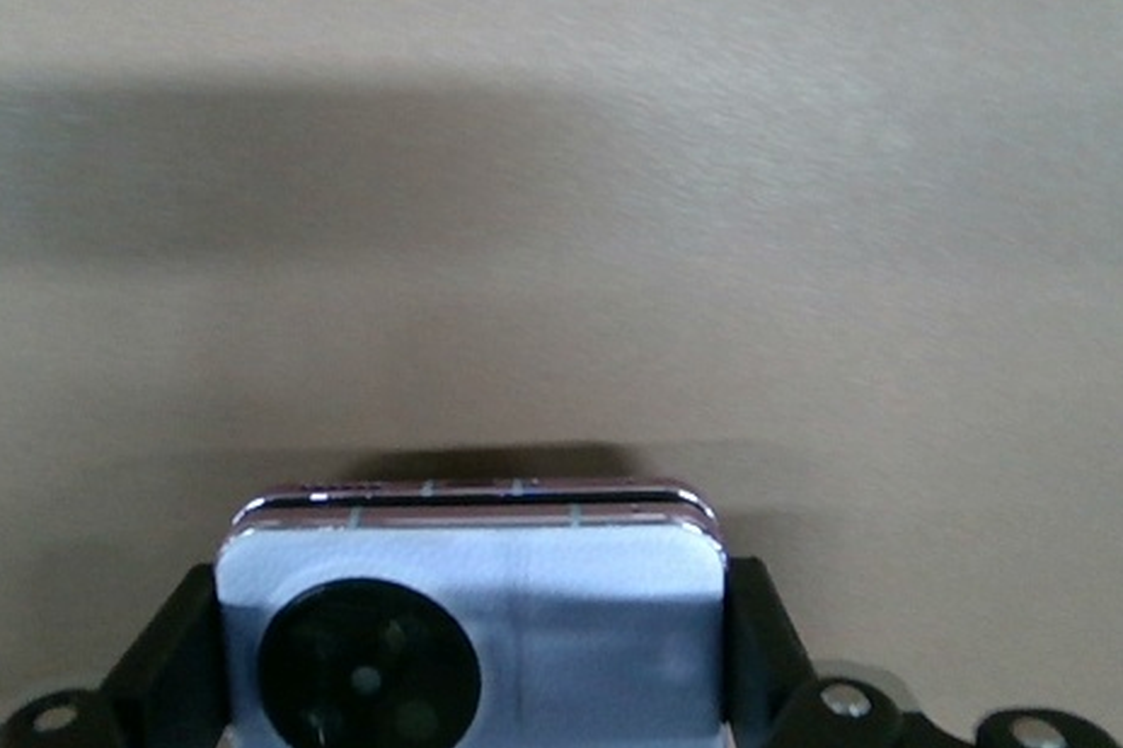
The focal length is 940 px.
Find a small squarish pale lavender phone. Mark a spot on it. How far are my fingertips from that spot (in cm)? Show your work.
Where the fingertips would meet: pixel (479, 589), depth ≈ 16.4 cm
Small squarish pale lavender phone: pixel (463, 654), depth ≈ 13.2 cm
Ahead = object depth - fingertip depth = 13.2 - 16.4 = -3.2 cm
Right of the fingertips ≈ 0.0 cm
Down from the fingertips ≈ -0.2 cm
Straight-line distance = √(ahead² + right² + down²) = √((-3.2)² + 0.0² + (-0.2)²) = 3.2 cm
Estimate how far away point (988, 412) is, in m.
0.167
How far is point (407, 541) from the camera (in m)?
0.132
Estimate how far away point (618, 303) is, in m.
0.160
